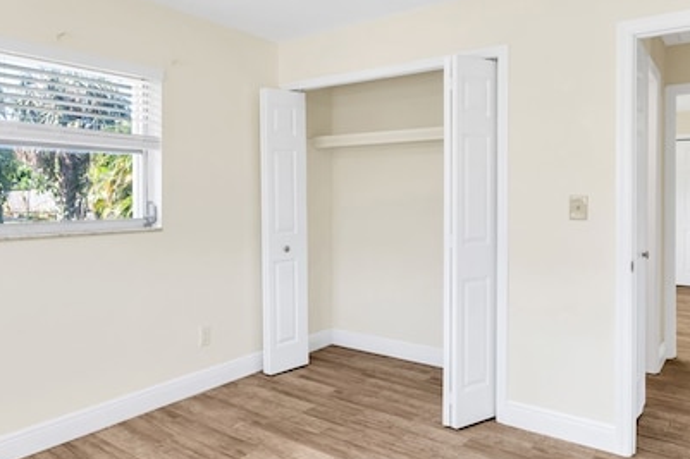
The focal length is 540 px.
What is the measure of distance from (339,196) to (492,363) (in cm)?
195

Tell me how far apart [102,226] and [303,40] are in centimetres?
207

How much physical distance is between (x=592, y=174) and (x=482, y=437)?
1.53 m

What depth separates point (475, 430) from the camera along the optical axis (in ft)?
10.6

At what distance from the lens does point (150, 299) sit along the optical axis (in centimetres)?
322

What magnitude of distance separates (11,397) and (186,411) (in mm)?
1045

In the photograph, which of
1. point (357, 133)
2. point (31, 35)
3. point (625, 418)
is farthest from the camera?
point (357, 133)

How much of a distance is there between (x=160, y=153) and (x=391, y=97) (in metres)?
2.02

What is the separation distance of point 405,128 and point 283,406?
231cm

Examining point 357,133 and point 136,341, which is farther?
point 357,133

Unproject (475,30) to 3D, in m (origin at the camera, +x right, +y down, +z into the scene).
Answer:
(0.77, -1.21, 3.33)

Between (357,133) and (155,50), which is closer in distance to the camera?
(155,50)

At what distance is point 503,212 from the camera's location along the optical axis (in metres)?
3.31

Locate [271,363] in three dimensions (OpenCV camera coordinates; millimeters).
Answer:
(-560, 981, 3962)

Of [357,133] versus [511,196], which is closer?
[511,196]

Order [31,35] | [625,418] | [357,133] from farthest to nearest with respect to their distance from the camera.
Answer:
[357,133] > [625,418] > [31,35]

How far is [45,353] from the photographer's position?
266 centimetres

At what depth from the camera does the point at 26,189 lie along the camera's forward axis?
2.62m

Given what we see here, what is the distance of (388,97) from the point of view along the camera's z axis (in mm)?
4445

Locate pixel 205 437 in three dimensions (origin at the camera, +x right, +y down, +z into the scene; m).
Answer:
(-0.78, 1.14, 2.94)

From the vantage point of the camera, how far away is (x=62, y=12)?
2653 millimetres

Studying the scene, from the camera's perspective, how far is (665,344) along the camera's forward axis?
187 inches

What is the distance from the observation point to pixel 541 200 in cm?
320
